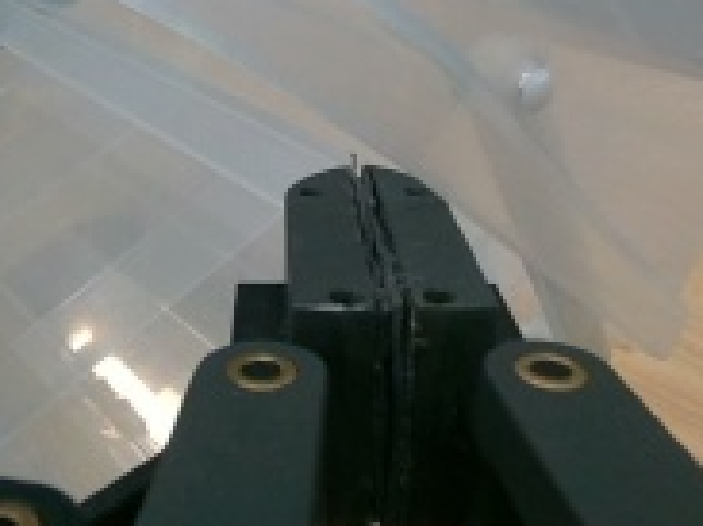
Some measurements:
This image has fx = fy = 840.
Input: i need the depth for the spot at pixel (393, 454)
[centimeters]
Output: Around 8.4cm.
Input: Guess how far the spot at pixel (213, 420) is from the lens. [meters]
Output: Around 0.065m.
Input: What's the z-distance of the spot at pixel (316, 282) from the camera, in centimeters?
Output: Around 8.5cm.
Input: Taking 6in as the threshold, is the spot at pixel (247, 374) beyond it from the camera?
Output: No.
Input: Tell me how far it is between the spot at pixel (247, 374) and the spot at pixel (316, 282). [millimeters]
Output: Around 15mm.
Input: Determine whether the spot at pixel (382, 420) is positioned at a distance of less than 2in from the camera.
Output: No.
